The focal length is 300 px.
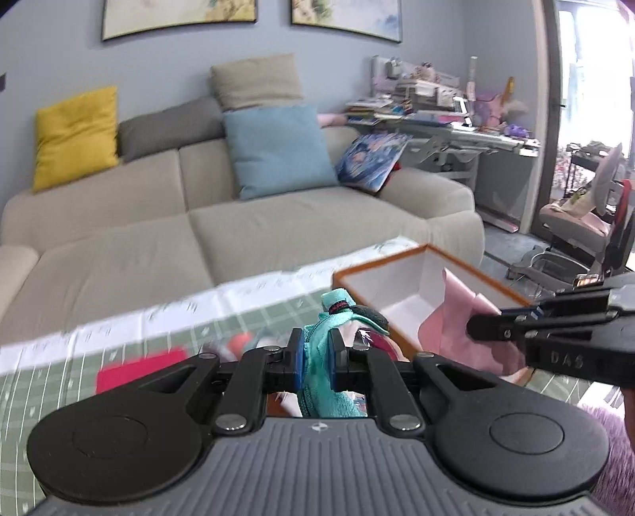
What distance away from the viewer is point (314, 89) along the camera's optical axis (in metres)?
1.399

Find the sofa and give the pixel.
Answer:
[238,222]

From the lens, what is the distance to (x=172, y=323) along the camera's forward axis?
50.0cm

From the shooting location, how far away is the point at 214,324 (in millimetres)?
500

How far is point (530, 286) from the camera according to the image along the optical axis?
4.073ft

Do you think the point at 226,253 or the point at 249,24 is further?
the point at 249,24

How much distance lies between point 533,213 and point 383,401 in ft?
7.657

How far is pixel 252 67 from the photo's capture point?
1.141 meters

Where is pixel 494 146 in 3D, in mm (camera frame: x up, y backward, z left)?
(669, -1359, -987)

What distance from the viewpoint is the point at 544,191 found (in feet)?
5.366

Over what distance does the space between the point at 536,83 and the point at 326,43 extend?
1.455 m

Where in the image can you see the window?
(587, 99)

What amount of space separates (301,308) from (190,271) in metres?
0.322

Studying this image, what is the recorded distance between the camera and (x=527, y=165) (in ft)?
5.382

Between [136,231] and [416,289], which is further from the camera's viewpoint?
[136,231]

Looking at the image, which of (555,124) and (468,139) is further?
(555,124)

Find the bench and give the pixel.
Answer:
(52, 381)

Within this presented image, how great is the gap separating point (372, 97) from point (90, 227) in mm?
1592

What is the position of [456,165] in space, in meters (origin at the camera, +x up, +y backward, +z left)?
(0.755, -1.984, -1.039)

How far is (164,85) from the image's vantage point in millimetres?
1044
